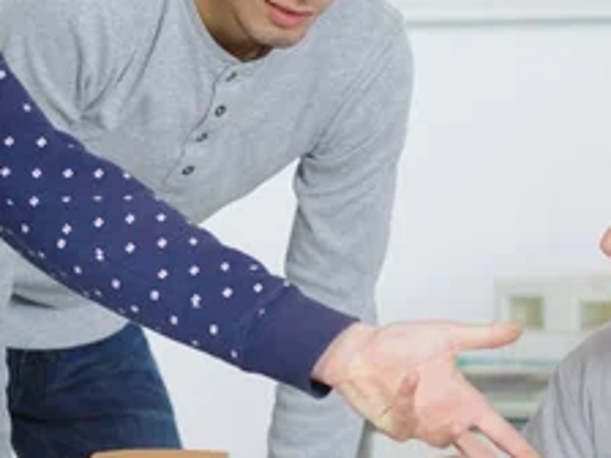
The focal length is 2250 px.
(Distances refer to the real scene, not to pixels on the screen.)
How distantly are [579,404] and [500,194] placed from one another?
131 centimetres

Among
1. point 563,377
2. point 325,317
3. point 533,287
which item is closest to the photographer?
point 325,317

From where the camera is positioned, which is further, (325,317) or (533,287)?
(533,287)

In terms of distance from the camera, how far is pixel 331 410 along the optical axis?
94.7 inches

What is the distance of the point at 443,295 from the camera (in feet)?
11.8

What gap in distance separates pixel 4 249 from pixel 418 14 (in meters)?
1.43

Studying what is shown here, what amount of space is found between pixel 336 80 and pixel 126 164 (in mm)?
245

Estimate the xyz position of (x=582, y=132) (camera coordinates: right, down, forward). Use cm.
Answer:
(44, -15, 355)

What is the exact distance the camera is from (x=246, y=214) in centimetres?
360

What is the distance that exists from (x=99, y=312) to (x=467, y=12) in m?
1.17

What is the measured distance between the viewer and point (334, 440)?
241 centimetres

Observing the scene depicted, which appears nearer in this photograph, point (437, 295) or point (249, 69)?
point (249, 69)

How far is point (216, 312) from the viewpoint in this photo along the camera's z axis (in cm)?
171

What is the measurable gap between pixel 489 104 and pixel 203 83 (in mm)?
1287

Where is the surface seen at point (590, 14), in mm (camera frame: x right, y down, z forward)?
(444, -333, 3505)

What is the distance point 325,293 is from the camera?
249cm

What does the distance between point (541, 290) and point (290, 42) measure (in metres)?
1.14

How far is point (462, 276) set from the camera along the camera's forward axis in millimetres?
3585

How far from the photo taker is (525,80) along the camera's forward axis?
11.7ft

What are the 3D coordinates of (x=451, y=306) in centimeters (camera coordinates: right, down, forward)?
(23, 12, 359)

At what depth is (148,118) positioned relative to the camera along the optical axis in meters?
2.34

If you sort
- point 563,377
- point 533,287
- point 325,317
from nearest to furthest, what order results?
point 325,317, point 563,377, point 533,287

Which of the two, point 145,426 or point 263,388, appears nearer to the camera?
point 145,426
